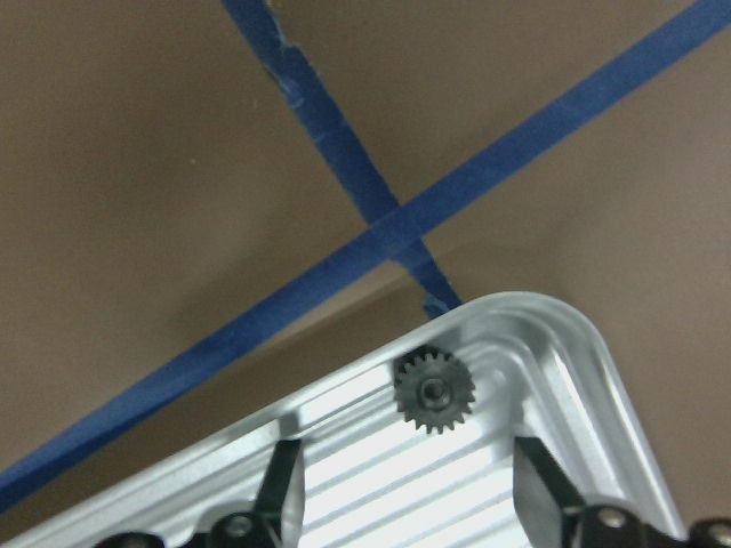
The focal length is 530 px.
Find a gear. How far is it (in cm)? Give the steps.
Pixel: (435, 387)
Opposite edges: (419, 354), (448, 428)
Apparent size = sqrt((448 - 419)^2 + (428 - 354)^2) = 79 px
Real size: about 2.1 cm
Distance from the camera = focal length * real size / apparent size = 530 * 2.1 / 79 = 14.1 cm
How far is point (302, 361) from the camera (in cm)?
14.9
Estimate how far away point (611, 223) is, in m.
0.15
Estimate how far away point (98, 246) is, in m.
0.14
